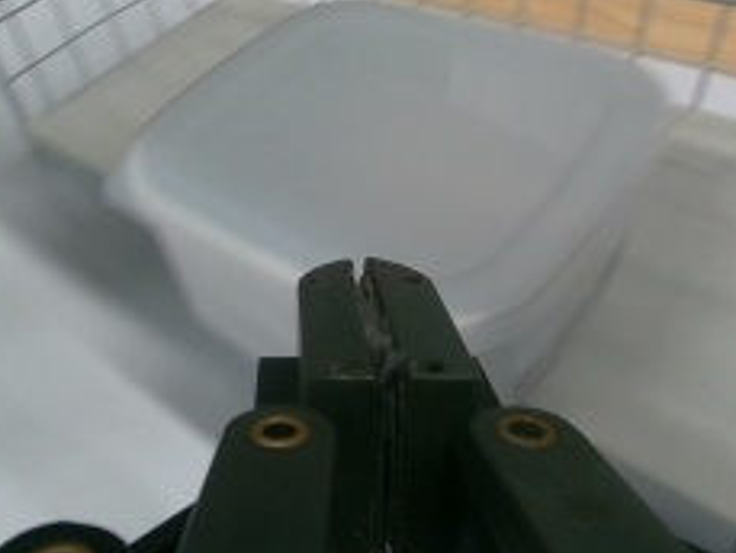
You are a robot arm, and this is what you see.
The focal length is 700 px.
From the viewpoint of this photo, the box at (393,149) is 7.2 inches away.
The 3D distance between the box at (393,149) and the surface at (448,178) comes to 0.7 inches.
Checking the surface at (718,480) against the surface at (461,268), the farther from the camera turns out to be the surface at (718,480).
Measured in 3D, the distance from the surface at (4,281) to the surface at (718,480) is 10.1 inches.
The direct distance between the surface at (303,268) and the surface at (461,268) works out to 1.4 inches.
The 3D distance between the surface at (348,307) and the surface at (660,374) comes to 5.5 inches.
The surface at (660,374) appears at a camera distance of 8.0 inches.
